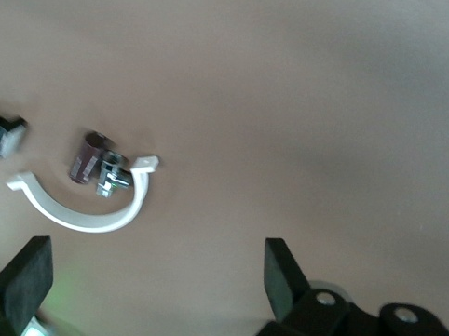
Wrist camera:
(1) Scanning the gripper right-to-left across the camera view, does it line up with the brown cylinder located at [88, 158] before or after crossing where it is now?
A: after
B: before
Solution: A
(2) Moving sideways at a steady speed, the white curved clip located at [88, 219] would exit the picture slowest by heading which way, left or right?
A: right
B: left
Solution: A
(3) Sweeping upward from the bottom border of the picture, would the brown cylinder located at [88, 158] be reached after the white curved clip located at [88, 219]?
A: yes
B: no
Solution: A
